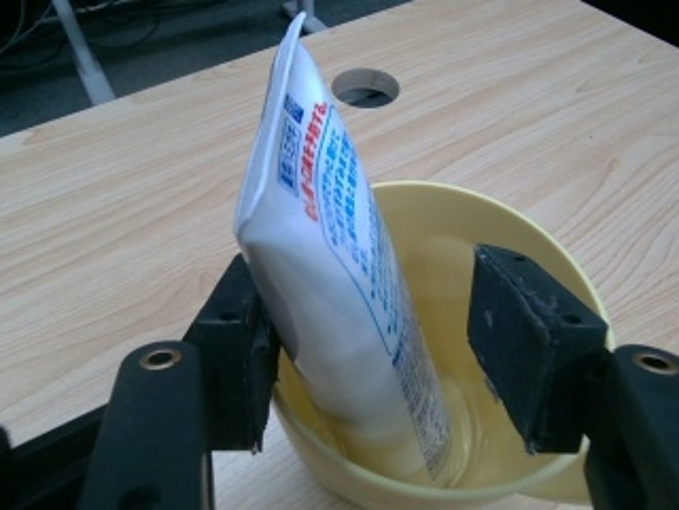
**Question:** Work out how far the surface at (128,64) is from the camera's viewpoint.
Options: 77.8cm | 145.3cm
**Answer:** 145.3cm

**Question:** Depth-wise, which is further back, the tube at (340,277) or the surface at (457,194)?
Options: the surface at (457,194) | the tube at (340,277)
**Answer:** the surface at (457,194)

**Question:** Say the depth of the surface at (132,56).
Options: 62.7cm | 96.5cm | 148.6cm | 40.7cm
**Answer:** 148.6cm

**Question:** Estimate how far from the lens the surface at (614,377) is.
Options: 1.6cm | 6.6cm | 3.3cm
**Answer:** 6.6cm

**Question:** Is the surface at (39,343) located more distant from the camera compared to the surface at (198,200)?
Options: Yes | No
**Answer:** No

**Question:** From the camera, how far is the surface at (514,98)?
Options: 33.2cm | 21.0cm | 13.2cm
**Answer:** 33.2cm

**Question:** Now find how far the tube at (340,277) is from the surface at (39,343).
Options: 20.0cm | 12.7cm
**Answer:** 20.0cm

